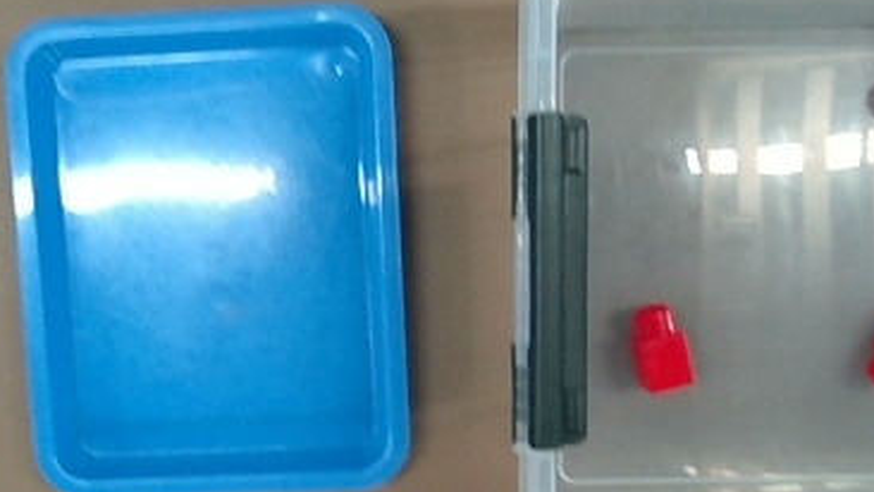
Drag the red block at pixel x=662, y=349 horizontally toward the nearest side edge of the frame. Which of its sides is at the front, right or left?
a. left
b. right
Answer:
b.
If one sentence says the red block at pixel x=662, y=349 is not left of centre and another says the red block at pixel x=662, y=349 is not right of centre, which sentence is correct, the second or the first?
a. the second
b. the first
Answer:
b.
